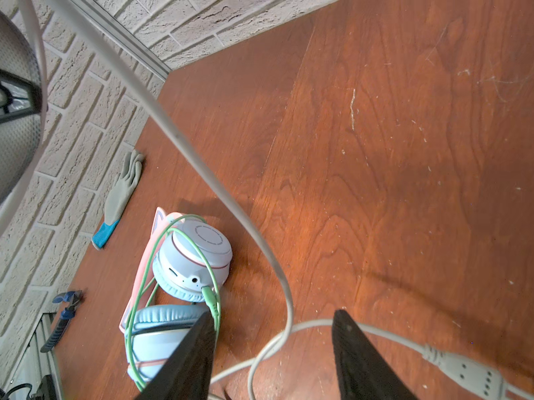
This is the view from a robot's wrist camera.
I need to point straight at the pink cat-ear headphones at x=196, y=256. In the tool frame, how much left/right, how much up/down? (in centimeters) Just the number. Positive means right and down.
[-7.2, 6.0]

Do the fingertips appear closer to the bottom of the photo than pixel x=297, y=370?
no

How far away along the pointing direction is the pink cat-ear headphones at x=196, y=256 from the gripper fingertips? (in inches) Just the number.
4.3

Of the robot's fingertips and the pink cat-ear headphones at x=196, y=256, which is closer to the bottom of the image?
the robot's fingertips

